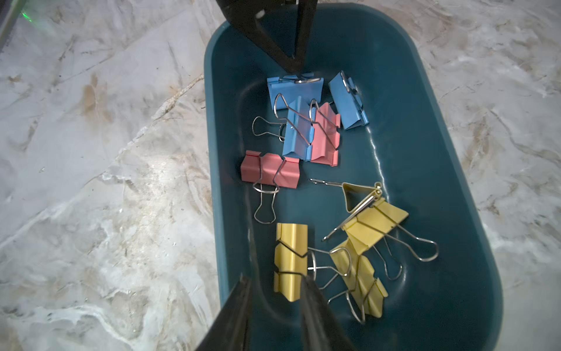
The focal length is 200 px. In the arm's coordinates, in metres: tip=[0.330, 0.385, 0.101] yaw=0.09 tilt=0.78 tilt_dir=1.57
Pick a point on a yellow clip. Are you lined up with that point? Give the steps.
Yellow clip: at (290, 258)
Going straight down, the gripper lands at: (269, 267)
Error right in the image: about 0.016 m
Error up in the image: about 0.008 m
Image right, in the arm's axes = (cos(yaw), sin(yaw)) = (cos(0.09), sin(0.09)) = (0.996, 0.090)
Image up, in the arm's axes = (-sin(yaw), cos(yaw)) = (-0.090, 0.996)
Move = error right * image right + error up * image up = 0.016 * (0.996, 0.090) + 0.008 * (-0.090, 0.996) = (0.015, 0.009) m
New position = tip + move = (0.330, 0.385) + (0.015, 0.009) = (0.345, 0.394) m
Length of the move = sqrt(0.015^2 + 0.009^2) = 0.017 m
Lined up (within 0.02 m)? 0.017 < 0.02, so yes
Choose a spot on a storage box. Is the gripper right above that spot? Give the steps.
Storage box: at (425, 152)
Going straight down, the gripper lands at: (269, 267)
Error right in the image: about 0.116 m
Error up in the image: about 0.081 m
Image right, in the arm's axes = (cos(yaw), sin(yaw)) = (cos(0.09), sin(0.09)) = (0.996, 0.090)
Image up, in the arm's axes = (-sin(yaw), cos(yaw)) = (-0.090, 0.996)
Move = error right * image right + error up * image up = 0.116 * (0.996, 0.090) + 0.081 * (-0.090, 0.996) = (0.108, 0.091) m
New position = tip + move = (0.330, 0.385) + (0.108, 0.091) = (0.438, 0.476) m
Length of the move = sqrt(0.108^2 + 0.091^2) = 0.141 m
Lined up (within 0.02 m)? 0.141 >= 0.02, so no
